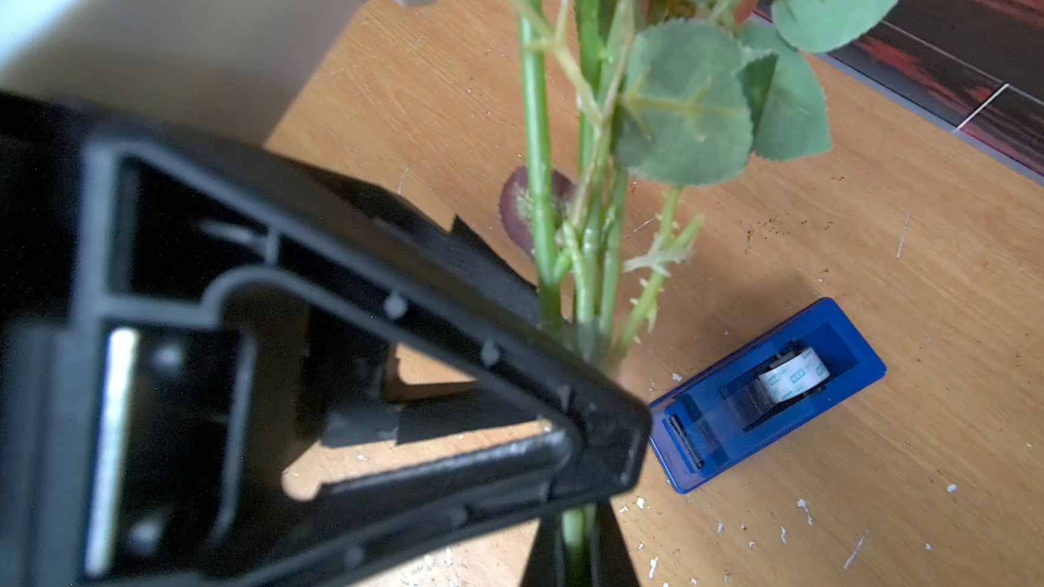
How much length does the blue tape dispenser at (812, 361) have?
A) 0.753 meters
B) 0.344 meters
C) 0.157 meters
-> C) 0.157 meters
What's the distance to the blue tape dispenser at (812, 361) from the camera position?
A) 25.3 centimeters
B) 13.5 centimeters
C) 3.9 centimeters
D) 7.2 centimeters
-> A) 25.3 centimeters
